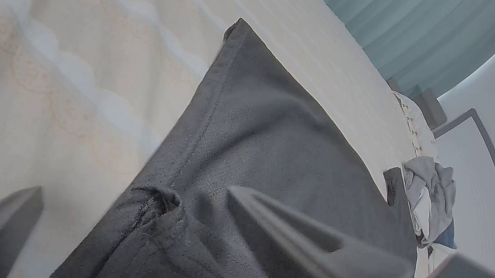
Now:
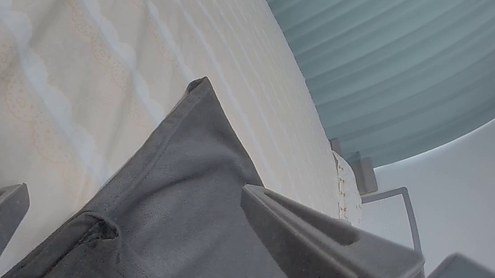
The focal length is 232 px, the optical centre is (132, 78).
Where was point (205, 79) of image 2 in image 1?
[240, 21]
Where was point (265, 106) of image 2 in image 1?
[313, 49]
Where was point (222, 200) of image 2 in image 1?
[301, 152]
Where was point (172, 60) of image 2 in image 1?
[198, 12]
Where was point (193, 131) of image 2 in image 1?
[244, 78]
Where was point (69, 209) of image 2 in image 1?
[113, 189]
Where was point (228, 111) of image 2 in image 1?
[276, 57]
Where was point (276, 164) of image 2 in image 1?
[343, 108]
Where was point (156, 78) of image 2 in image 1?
[185, 30]
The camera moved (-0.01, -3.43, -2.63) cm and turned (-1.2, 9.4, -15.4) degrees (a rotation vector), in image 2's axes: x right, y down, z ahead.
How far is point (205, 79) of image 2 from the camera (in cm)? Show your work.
Match in image 1: (240, 21)
Lens distortion: too large to triangulate
Depth by eye ≈ 25.2 cm
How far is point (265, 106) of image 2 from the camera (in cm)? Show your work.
Match in image 1: (313, 49)
Lens distortion: too large to triangulate
Depth by eye ≈ 41.2 cm
